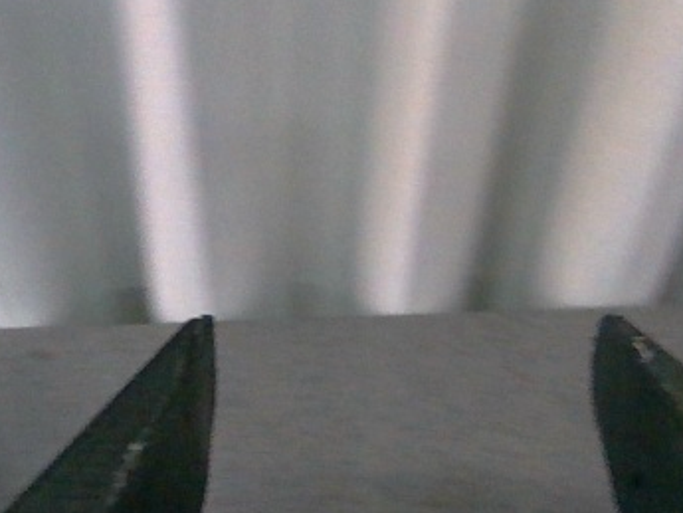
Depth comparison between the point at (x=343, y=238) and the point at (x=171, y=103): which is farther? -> The point at (x=343, y=238) sits farther back.
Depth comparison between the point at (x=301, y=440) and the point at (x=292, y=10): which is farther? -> The point at (x=301, y=440) sits farther back.
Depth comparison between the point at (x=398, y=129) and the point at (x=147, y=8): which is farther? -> The point at (x=398, y=129) sits farther back.
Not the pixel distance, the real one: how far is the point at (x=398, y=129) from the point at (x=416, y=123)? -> The distance is about 1.8 cm.
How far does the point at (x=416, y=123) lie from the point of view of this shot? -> 48.3 cm or so.
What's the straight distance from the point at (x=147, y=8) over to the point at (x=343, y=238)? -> Estimated: 22.9 cm.
